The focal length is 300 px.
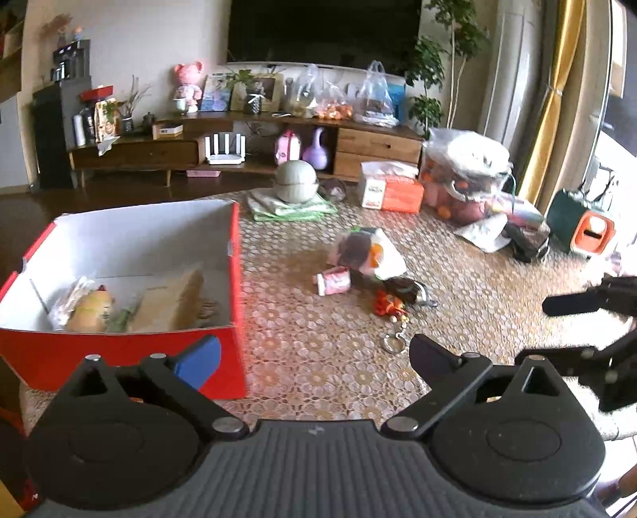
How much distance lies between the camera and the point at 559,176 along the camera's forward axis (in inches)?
48.12

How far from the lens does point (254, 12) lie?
4.225ft

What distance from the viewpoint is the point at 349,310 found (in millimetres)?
365

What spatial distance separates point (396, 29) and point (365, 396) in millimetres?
1907

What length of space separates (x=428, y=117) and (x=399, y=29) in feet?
1.953

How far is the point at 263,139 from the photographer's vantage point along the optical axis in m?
1.828

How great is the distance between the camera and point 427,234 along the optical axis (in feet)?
1.800

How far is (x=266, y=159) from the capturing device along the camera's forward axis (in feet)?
5.873

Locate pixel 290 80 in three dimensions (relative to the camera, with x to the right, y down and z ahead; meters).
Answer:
(-0.156, -1.143, 1.590)

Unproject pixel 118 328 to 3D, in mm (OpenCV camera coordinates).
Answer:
(-219, 70, 275)

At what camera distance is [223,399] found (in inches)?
9.69

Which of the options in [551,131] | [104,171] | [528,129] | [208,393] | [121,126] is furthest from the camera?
[104,171]

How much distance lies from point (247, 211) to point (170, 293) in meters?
0.297

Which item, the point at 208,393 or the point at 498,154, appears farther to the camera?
the point at 498,154

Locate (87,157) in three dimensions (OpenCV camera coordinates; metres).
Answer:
(-1.631, -0.769, 1.565)

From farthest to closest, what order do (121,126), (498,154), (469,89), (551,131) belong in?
(121,126) > (469,89) > (551,131) > (498,154)

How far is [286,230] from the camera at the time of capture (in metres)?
0.507

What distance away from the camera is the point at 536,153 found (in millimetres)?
1251

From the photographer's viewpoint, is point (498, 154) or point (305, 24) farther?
point (305, 24)

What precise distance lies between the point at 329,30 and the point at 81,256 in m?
1.761

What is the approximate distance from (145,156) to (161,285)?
5.766ft

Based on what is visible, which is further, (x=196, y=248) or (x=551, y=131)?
(x=551, y=131)

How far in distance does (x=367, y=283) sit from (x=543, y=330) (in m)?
0.295
